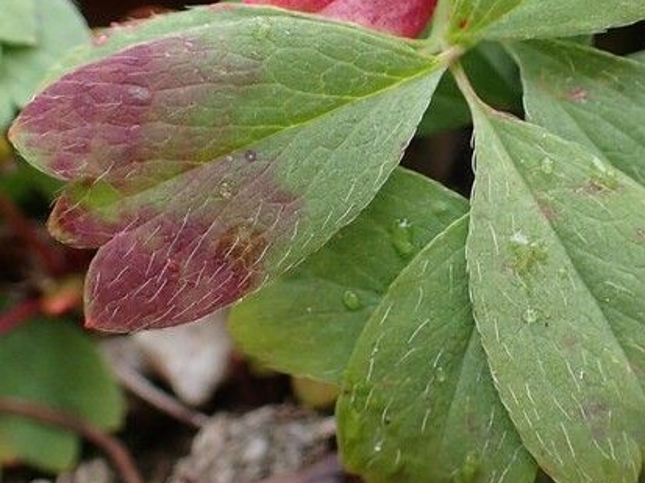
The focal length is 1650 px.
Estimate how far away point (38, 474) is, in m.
0.092
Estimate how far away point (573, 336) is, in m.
0.071
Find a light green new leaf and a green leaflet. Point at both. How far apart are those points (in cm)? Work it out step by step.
Light green new leaf: pixel (602, 314), depth ≈ 7.2 cm
Green leaflet: pixel (220, 153), depth ≈ 7.0 cm
Gap in the image plane ≈ 1.8 cm
Depth gap = 7.2 − 7.0 = 0.2 cm
Total distance = √(gap in the image plane² + depth gap²) = √(1.8² + 0.2²) = 1.8 cm
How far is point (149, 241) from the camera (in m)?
0.069
